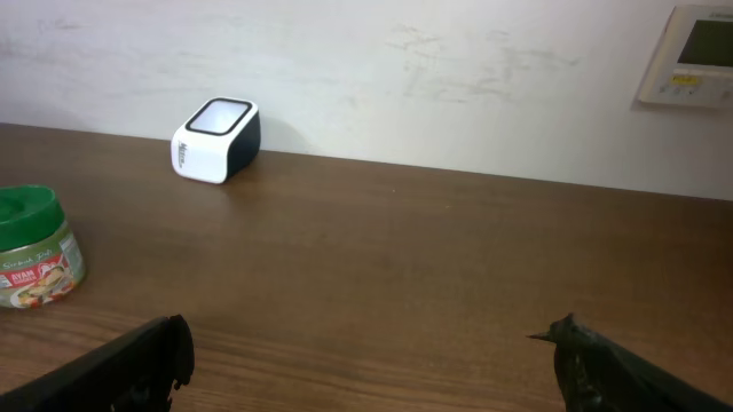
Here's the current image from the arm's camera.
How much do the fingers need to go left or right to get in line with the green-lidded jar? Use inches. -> 10.2 inches left
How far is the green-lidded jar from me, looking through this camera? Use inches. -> 11.6 inches
